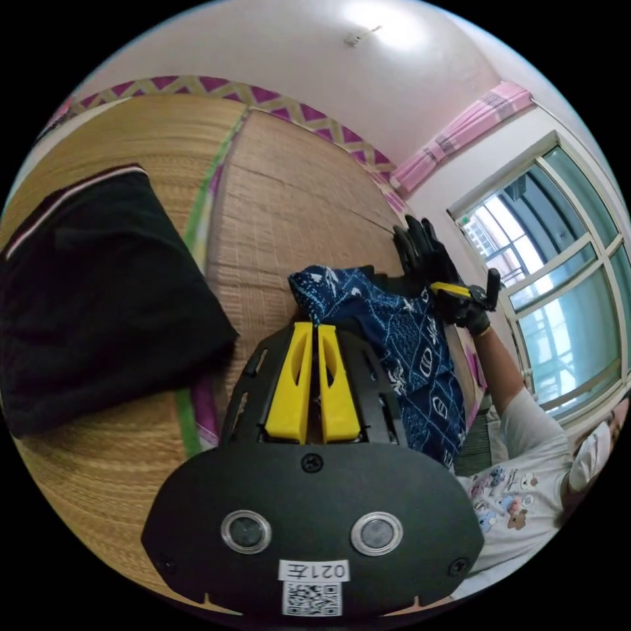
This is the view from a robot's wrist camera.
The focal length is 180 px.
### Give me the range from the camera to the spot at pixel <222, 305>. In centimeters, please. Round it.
18 cm

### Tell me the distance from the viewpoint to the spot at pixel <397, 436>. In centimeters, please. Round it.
6 cm

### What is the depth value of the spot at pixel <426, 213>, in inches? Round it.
44 in

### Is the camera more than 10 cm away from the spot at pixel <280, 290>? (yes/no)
yes

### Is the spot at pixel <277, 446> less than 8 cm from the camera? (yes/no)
yes

